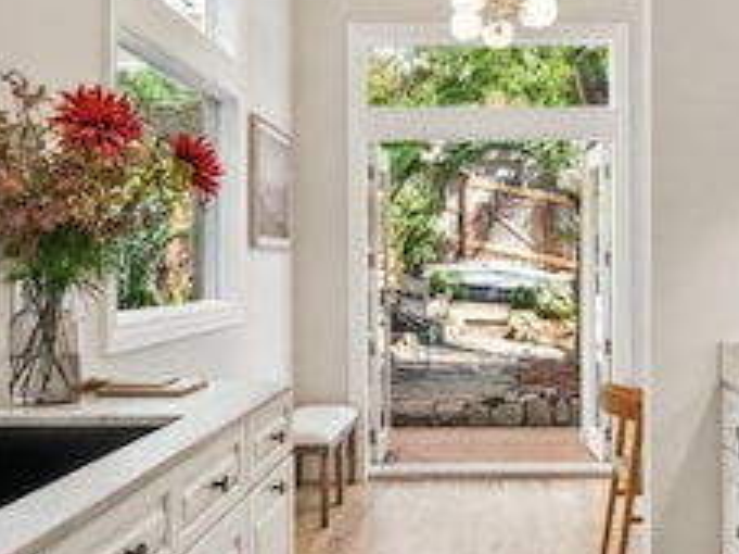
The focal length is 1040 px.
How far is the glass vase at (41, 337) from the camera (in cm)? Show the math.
Endpoints: (45, 290), (43, 405)
Actual size ≈ 24.4 cm
Apparent size = √((45 - 43)² + (405 - 290)²) = 115 px
Distance = focal length · actual size / apparent size = 1040 · 24.4 / 115 = 220.7 cm
